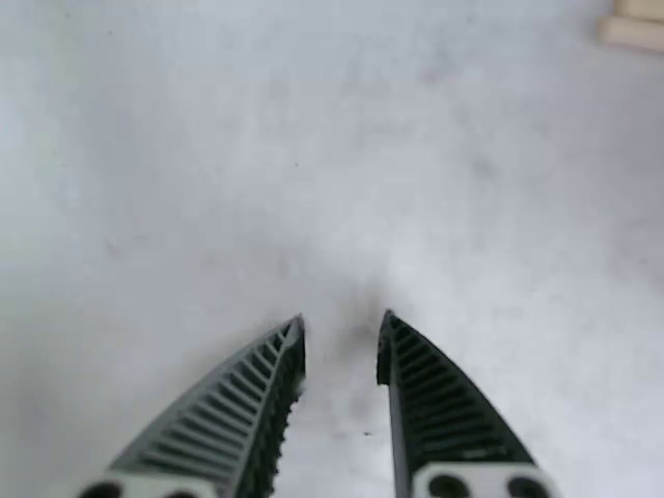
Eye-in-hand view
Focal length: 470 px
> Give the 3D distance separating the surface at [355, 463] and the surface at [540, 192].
Approx. 3.9 inches.
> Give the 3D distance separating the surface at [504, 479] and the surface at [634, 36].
Approx. 4.5 inches.
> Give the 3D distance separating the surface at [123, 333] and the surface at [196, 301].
Approx. 1.1 inches.
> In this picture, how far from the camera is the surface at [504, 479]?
Approx. 3.1 inches.
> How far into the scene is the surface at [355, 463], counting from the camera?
Approx. 5.8 inches.
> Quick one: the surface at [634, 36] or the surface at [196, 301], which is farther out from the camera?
The surface at [196, 301].
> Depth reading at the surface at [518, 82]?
Approx. 5.0 inches.
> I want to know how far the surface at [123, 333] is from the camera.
Approx. 6.1 inches.
